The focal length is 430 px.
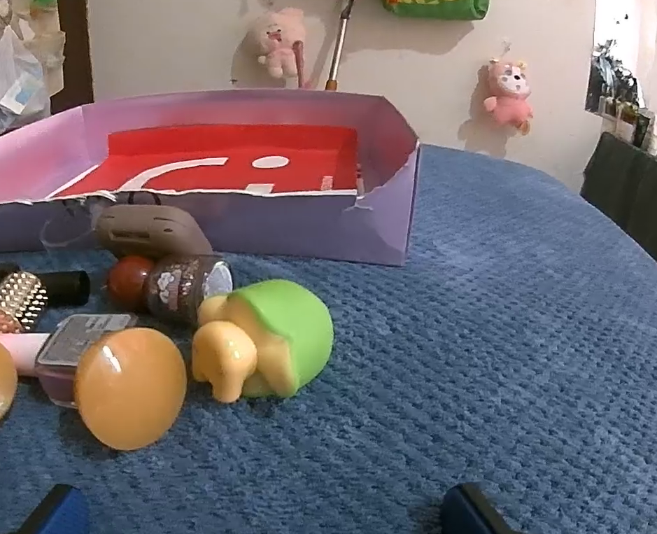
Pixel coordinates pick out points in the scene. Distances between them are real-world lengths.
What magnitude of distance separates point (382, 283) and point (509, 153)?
1424 millimetres

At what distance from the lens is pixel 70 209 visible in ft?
0.665

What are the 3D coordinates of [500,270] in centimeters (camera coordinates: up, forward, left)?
(0.2, 23.9, -10.1)

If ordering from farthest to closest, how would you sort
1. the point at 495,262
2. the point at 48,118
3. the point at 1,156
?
the point at 48,118
the point at 1,156
the point at 495,262

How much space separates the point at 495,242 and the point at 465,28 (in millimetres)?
1280

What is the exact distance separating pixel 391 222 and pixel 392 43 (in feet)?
4.229

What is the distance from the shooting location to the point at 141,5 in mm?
1203

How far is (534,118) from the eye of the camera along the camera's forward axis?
1.342 metres

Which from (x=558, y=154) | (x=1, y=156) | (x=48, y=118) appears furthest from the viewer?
(x=558, y=154)

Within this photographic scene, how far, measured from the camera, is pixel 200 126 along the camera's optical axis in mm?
400

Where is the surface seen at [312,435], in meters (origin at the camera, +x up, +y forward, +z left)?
(-0.052, 0.125, 0.004)

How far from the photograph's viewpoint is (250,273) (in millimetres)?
207

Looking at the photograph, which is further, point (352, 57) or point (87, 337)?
point (352, 57)

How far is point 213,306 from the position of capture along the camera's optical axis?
13.9 cm

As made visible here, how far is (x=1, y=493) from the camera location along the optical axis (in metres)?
0.088

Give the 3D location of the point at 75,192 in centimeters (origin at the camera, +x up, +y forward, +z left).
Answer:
(7.5, 32.3, 21.3)

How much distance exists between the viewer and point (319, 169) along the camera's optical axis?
36.6cm

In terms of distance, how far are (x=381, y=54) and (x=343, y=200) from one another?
1.288m

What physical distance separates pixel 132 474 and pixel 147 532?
2.1cm

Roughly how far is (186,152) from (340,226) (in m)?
0.263

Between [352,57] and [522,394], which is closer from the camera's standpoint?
[522,394]

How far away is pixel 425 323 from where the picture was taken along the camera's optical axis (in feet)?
0.598
